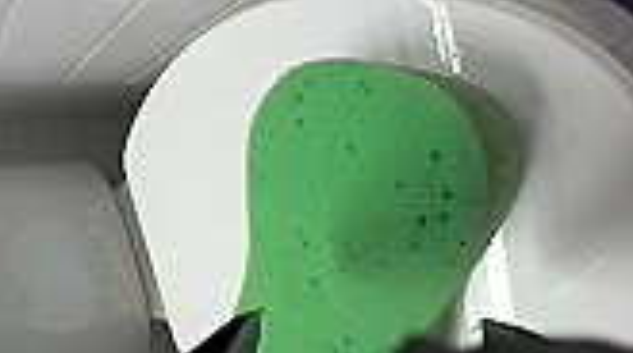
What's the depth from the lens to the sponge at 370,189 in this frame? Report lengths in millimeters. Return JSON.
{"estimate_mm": 137}

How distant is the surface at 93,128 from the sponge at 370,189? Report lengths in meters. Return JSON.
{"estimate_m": 0.639}

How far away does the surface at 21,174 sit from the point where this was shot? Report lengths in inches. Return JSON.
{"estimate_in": 16.8}

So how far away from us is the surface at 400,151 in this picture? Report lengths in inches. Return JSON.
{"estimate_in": 5.0}

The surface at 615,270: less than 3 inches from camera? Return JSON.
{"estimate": false}

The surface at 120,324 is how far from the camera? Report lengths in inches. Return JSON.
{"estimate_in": 18.0}

